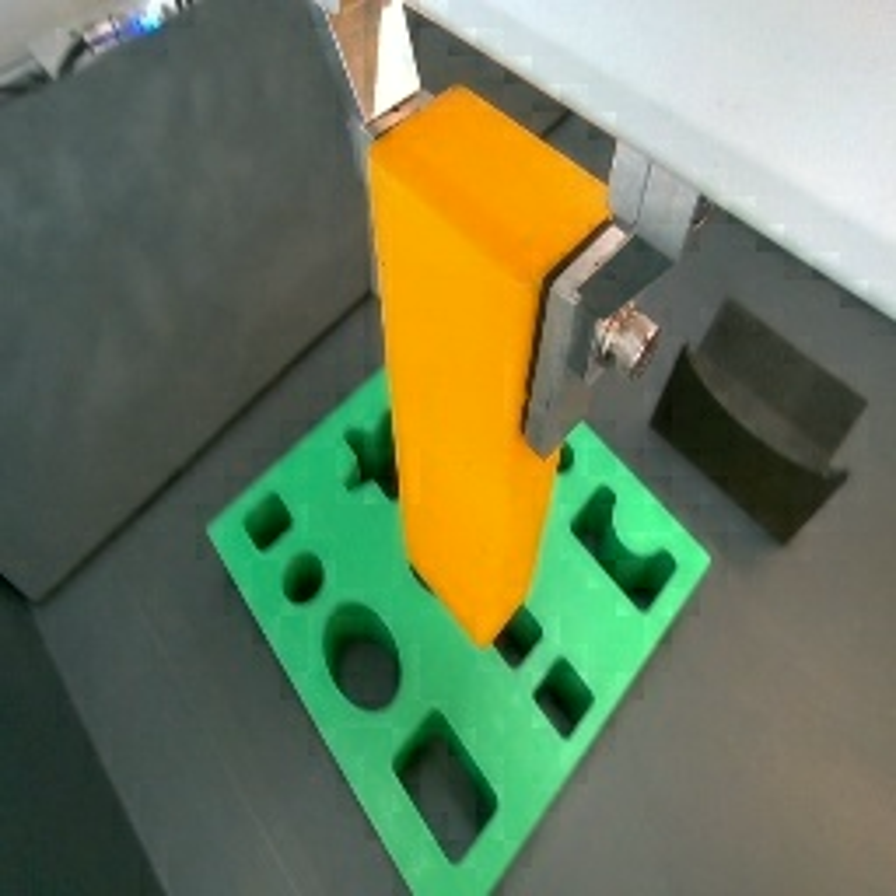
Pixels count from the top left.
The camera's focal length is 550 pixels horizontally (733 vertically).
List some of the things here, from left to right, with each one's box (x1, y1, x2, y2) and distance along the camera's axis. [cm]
- green shape sorting board: [210, 374, 707, 896], 33.1 cm
- black curved block: [651, 301, 864, 542], 44.8 cm

